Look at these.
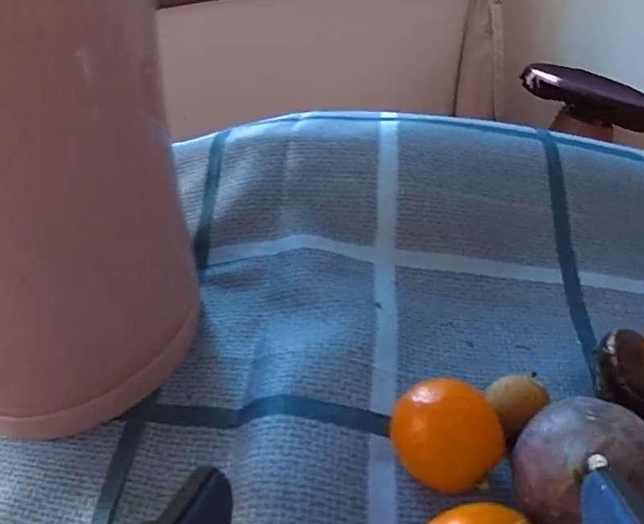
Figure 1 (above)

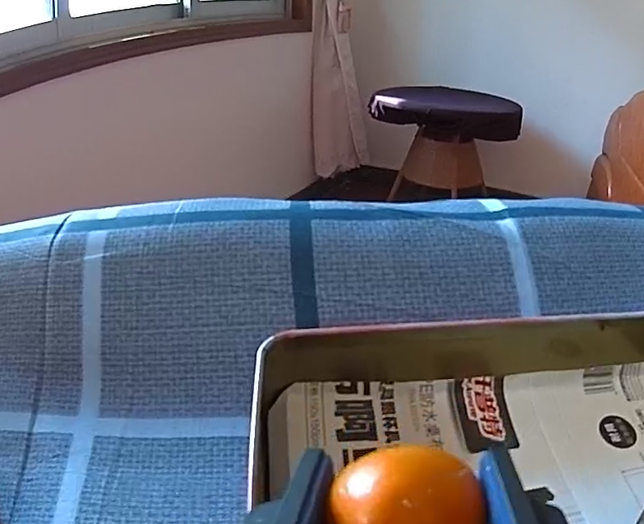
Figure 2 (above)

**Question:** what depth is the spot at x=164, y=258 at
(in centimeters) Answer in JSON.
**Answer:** {"result_cm": 23.0}

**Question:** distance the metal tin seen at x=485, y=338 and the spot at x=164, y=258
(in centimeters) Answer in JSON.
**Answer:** {"result_cm": 15.0}

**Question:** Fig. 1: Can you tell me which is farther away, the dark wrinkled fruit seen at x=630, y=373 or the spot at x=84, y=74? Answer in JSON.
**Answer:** {"result": "dark wrinkled fruit seen at x=630, y=373"}

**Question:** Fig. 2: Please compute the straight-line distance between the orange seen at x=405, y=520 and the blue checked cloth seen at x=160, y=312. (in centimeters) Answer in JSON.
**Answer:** {"result_cm": 16.6}

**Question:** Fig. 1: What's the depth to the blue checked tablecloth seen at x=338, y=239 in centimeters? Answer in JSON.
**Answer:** {"result_cm": 26.4}

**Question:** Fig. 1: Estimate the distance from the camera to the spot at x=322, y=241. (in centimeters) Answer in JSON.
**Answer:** {"result_cm": 26.1}

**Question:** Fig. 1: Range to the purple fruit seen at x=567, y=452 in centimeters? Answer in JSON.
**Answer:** {"result_cm": 12.7}

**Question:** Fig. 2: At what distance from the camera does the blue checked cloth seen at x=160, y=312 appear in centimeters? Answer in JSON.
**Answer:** {"result_cm": 22.2}

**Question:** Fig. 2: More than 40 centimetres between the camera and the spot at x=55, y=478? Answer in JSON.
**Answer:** {"result": false}

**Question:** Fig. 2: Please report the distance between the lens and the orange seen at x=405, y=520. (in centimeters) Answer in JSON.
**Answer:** {"result_cm": 8.5}

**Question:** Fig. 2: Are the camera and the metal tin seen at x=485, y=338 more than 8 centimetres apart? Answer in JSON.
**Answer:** {"result": true}

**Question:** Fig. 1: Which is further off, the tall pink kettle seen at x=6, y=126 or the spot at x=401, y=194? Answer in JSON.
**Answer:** {"result": "spot at x=401, y=194"}

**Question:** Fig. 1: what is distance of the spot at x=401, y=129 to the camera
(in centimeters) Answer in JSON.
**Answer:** {"result_cm": 29.2}

